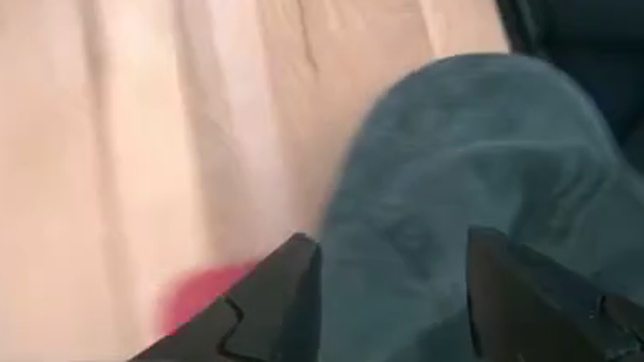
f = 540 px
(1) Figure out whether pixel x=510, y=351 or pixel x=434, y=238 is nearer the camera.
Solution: pixel x=510, y=351
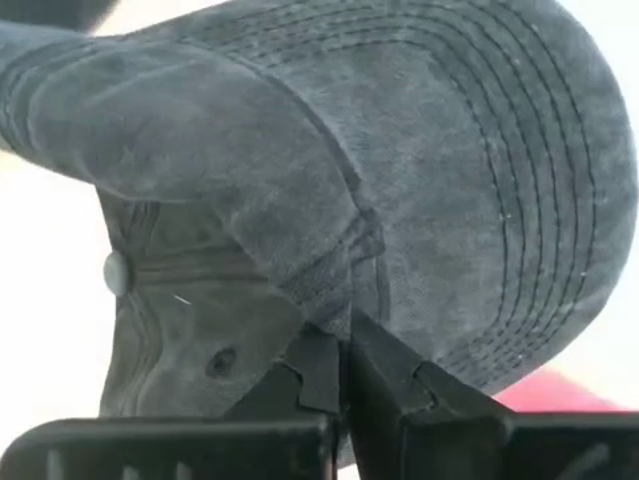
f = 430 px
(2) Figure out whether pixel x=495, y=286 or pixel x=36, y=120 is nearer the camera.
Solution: pixel x=36, y=120
